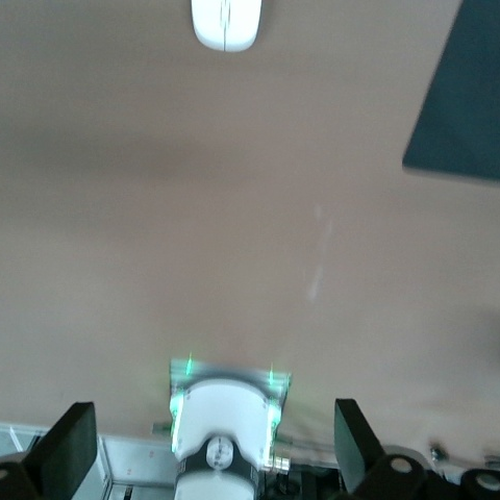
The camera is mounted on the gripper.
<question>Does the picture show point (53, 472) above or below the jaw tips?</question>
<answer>Below.</answer>
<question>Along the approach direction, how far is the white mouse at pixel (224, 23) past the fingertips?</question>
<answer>Roughly 20.2 cm.</answer>
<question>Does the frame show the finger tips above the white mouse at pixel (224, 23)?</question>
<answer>No.</answer>
